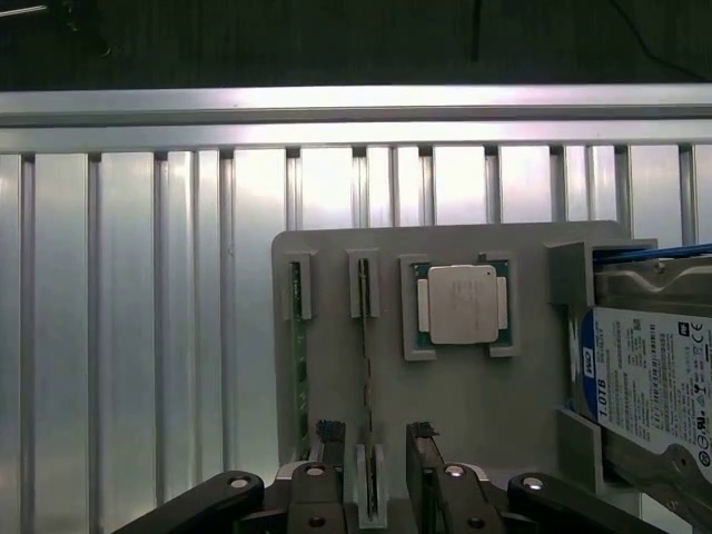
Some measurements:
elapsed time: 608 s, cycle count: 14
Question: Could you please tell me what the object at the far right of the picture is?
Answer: It is a hard drive with a white and blue label.

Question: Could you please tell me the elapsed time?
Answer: The elapsed time is 608 s.

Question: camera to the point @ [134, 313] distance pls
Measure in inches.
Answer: 10.2 inches

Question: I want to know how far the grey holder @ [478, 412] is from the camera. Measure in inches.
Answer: 9.9 inches

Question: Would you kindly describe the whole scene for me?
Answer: A grey fixture holding a processor, upright thin circuit boards and a hard drive sits on a ridged silver metal surface. Black gripper fingers reach in from the bottom edge, and the area beyond the metal surface at the top is dark.

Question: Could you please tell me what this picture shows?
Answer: It shows a robot gripper over a grey holder with computer parts, including a processor and a hard drive, on a slatted metal surface.

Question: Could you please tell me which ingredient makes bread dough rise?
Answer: Yeast.

